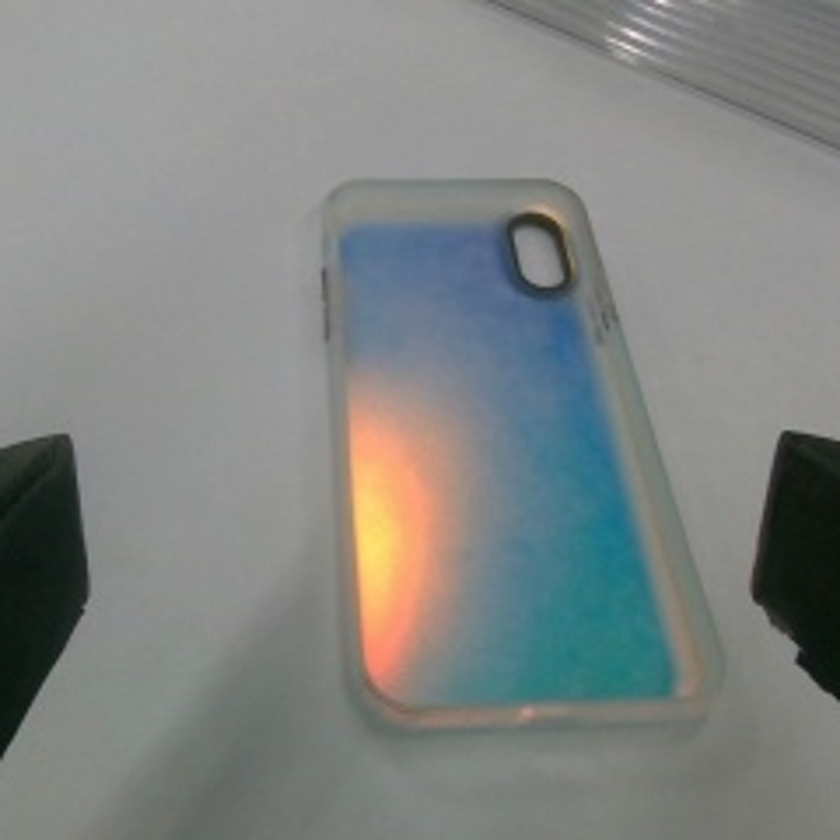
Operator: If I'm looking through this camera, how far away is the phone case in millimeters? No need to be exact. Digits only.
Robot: 177
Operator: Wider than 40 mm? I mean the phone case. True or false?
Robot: True.
